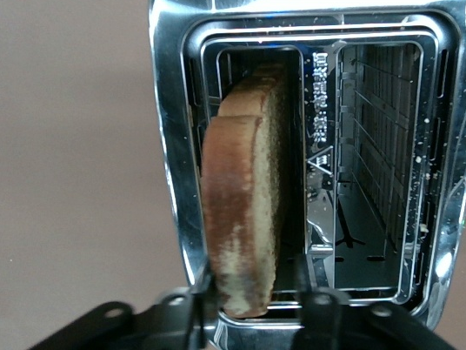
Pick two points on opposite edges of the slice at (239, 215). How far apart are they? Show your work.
Real size ≈ 11.4 cm
Opposite edges: (232, 316), (249, 76)
Size in pixels = √((249 - 232)² + (316 - 76)²) = 241 px
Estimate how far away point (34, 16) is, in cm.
31.1
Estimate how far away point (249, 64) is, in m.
0.178
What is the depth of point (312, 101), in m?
0.152
